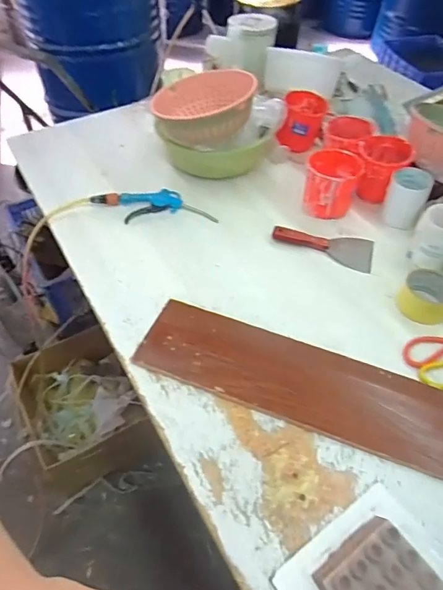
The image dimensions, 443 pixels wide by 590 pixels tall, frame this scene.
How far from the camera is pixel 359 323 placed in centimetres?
81.6

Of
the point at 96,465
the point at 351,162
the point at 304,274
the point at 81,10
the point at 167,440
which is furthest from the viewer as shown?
the point at 81,10

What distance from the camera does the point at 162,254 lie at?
943mm

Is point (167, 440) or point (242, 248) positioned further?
point (242, 248)

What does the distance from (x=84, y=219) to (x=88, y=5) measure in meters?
1.22

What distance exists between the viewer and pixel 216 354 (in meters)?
0.77

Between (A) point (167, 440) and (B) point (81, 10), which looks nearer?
(A) point (167, 440)

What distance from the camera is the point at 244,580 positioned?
0.56m

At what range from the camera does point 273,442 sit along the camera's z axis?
0.68 m

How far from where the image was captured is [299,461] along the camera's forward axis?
66.0 cm

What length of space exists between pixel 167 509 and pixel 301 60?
4.502ft

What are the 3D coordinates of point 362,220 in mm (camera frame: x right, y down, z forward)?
(317, -168, 1020)

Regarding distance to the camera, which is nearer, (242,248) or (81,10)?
(242,248)

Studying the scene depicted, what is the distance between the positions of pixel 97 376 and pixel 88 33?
4.441 ft

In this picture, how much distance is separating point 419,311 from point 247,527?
0.47m

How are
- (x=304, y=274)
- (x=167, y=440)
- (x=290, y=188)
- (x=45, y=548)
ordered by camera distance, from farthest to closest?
(x=45, y=548) > (x=290, y=188) > (x=304, y=274) > (x=167, y=440)

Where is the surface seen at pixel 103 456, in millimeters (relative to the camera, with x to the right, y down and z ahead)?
(-377, 515, 1444)

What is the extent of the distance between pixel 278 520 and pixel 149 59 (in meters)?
1.88

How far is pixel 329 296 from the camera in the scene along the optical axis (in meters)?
0.86

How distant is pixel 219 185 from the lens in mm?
1092

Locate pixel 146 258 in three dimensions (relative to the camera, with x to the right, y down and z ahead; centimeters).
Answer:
(-15.5, -7.4, 93.3)

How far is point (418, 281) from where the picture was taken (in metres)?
0.87

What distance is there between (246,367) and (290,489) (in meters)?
0.20
